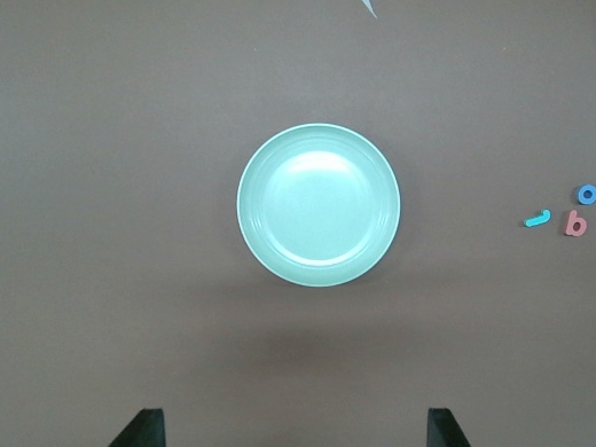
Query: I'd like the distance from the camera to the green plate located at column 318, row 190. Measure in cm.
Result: Maybe 55.5cm.
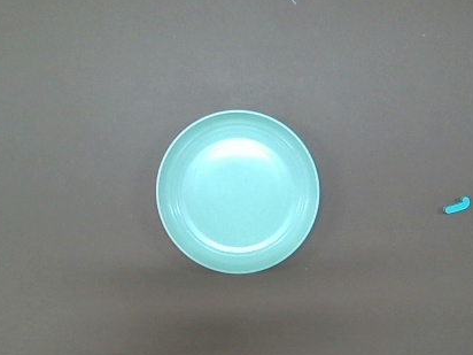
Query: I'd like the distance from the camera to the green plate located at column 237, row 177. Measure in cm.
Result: Maybe 55.5cm.
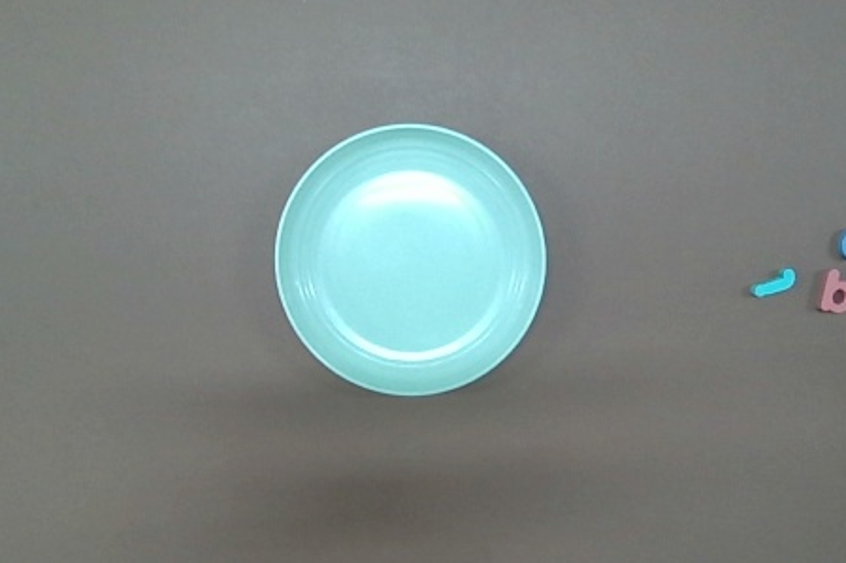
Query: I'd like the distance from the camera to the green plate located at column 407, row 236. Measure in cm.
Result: Maybe 54.9cm.
